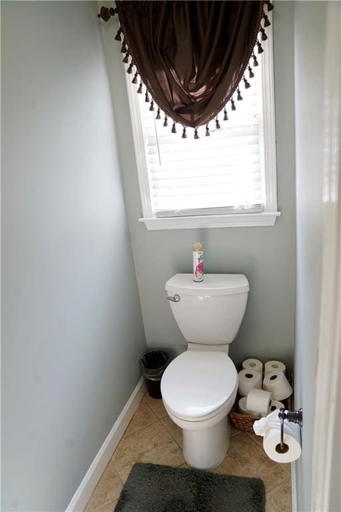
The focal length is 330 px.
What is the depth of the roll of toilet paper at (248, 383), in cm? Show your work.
Edges: (244, 369), (244, 396)
Actual size ~ 14.7 cm
Size in pixels = 396 - 369 = 27 px
Depth = focal length * actual size / size in pixels = 330 * 14.7 / 27 = 179.7 cm
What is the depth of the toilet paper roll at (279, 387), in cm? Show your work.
Edges: (269, 372), (284, 400)
Actual size ~ 16.6 cm
Size in pixels = sqrt((284 - 269)**2 + (400 - 372)**2) = 32 px
Depth = focal length * actual size / size in pixels = 330 * 16.6 / 32 = 171.2 cm
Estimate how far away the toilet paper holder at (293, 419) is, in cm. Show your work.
Edges: (284, 408), (281, 453)
Actual size ~ 13.5 cm
Size in pixels = sqrt((284 - 281)**2 + (453 - 408)**2) = 45 px
Depth = focal length * actual size / size in pixels = 330 * 13.5 / 45 = 99.0 cm
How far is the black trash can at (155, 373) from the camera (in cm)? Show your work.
Edges: (164, 349), (152, 397)
Actual size ~ 30.8 cm
Size in pixels = sqrt((164 - 152)**2 + (397 - 349)**2) = 49 px
Depth = focal length * actual size / size in pixels = 330 * 30.8 / 49 = 207.4 cm
